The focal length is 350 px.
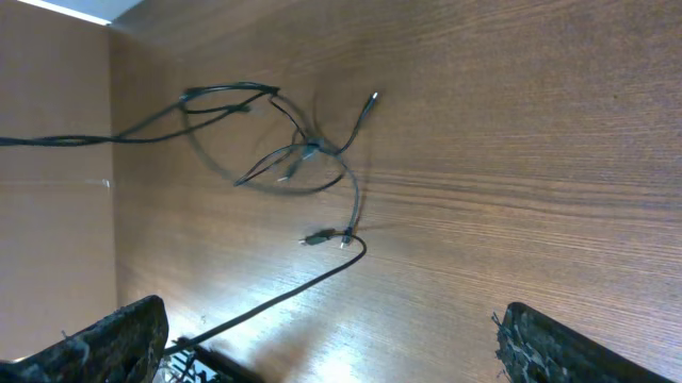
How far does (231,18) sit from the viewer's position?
583 millimetres

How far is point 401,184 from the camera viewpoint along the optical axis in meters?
0.393

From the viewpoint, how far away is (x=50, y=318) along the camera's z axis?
33.59 inches

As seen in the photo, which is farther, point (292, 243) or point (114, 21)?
point (114, 21)

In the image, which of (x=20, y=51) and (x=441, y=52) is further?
(x=20, y=51)

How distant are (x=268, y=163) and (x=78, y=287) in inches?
28.94

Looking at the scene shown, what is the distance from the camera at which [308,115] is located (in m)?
0.479

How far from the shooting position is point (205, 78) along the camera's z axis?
63.8 cm

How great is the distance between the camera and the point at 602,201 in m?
0.279

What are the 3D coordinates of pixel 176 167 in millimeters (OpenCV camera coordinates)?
(-338, -48, 720)

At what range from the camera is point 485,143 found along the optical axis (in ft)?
1.098

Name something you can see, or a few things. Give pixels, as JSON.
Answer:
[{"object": "cables", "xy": [304, 149]}]

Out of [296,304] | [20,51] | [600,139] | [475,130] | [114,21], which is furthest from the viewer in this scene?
[114,21]

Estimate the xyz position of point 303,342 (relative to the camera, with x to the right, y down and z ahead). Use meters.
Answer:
(-0.051, 0.221, 0.503)

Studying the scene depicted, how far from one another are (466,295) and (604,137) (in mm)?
187

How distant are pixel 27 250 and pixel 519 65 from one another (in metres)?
1.064

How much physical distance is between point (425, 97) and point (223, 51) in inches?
15.78

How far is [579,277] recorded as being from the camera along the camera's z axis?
0.954 ft
